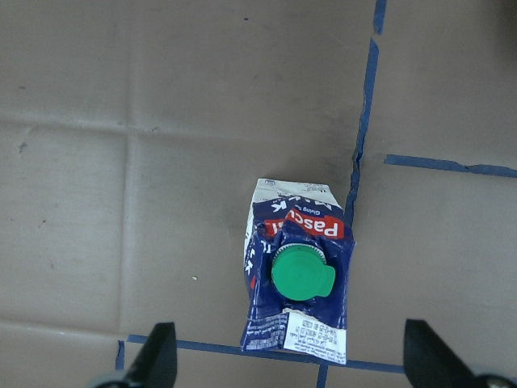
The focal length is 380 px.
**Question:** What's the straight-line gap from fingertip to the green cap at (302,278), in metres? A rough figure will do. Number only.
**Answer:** 0.05

